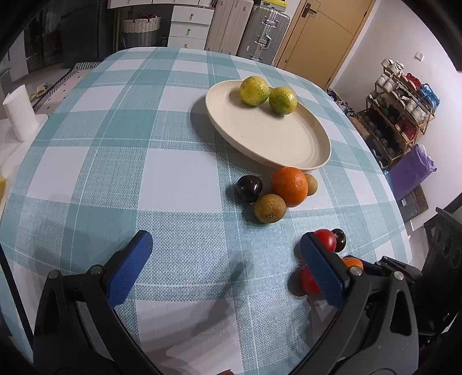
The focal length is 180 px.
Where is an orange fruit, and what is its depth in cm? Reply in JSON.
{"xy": [289, 184], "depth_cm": 16.2}
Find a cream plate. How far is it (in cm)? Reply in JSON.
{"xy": [294, 140], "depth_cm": 26.1}
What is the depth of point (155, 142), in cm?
19.3
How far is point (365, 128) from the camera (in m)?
1.377
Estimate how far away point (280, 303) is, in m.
0.129
